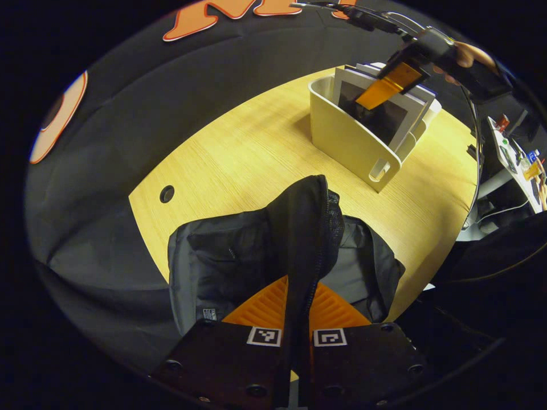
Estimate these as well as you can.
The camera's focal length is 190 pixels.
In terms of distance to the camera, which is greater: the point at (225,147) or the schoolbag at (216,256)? point at (225,147)
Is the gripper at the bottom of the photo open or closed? It looks closed on some black fabric held between its orange fingers.
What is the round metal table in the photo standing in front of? The table isn't metal; it has a light wood-look top, and it stands in front of a black cloth backdrop.
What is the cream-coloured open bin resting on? On the table
